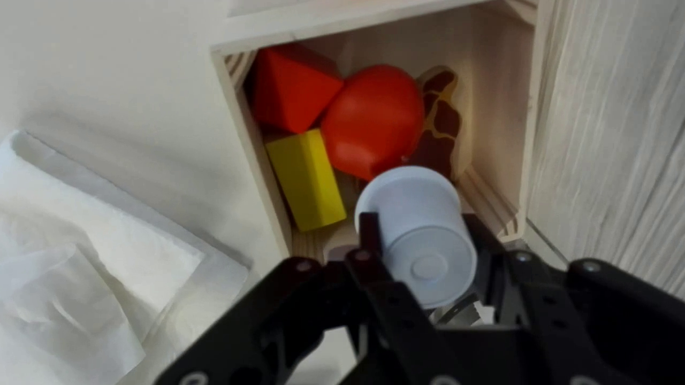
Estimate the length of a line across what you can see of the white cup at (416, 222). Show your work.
Real size: about 5.9 cm
Endpoints: (380, 175), (468, 288)
Size in pixels = sqrt((468 - 380)^2 + (288 - 175)^2) = 143 px
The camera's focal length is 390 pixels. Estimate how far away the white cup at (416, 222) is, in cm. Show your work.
Depth = focal length * real size / size in pixels = 390 * 5.9 / 143 = 16.1 cm
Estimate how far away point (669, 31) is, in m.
0.135
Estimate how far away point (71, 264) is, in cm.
21.6
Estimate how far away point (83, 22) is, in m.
0.184
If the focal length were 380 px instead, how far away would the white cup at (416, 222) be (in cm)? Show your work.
Depth = focal length * real size / size in pixels = 380 * 5.9 / 143 = 15.7 cm
